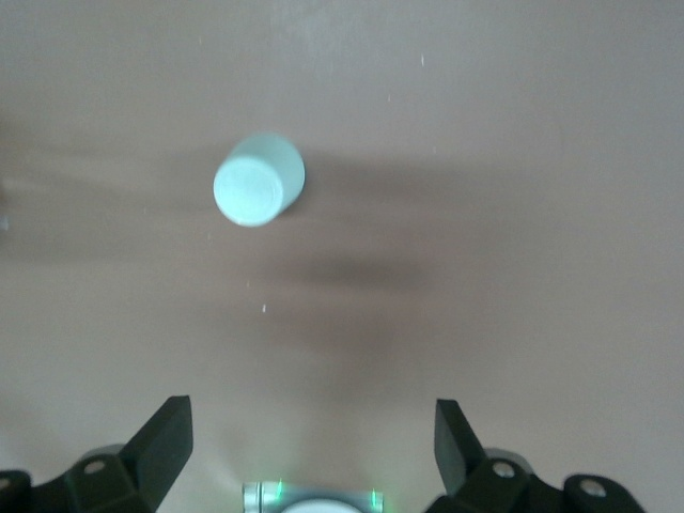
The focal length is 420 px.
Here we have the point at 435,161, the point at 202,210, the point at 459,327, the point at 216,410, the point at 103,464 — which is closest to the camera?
the point at 103,464

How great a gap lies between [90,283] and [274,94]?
0.295 metres

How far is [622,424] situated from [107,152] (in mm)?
664

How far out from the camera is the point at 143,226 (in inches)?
17.01

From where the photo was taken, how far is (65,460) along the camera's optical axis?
0.565 m

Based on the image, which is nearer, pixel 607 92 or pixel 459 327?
pixel 607 92

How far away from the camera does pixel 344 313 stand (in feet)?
1.517

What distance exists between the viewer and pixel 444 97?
0.374 meters

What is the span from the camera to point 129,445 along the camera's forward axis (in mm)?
116

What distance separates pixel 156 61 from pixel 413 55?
0.757 ft

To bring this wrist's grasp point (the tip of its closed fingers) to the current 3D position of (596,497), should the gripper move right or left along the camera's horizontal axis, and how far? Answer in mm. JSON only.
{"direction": "right", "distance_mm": 67}

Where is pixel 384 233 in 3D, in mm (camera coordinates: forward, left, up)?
(426, -41, 25)

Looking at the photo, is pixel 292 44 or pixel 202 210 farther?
pixel 202 210

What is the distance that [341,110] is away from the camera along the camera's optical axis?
0.382 meters

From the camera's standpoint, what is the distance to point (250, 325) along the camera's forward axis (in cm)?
47.3

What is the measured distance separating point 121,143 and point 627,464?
0.708m

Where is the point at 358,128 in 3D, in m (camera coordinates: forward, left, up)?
(0.387, -0.013, 0.121)

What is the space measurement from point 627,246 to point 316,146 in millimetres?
332

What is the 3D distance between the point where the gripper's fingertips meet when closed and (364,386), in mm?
350

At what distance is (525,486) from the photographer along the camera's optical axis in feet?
0.323

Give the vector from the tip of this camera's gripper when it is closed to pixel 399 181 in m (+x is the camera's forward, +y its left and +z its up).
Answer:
(0.241, -0.064, 0.135)

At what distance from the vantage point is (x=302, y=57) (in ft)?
1.200

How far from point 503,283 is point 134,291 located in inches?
16.03

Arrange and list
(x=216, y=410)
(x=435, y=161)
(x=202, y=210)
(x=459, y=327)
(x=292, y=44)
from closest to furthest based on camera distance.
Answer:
1. (x=292, y=44)
2. (x=435, y=161)
3. (x=202, y=210)
4. (x=459, y=327)
5. (x=216, y=410)

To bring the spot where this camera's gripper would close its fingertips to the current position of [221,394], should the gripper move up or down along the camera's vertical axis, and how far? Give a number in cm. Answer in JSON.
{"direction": "down", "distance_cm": 11.0}

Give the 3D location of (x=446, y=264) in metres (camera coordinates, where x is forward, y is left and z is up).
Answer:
(0.436, -0.107, -0.007)
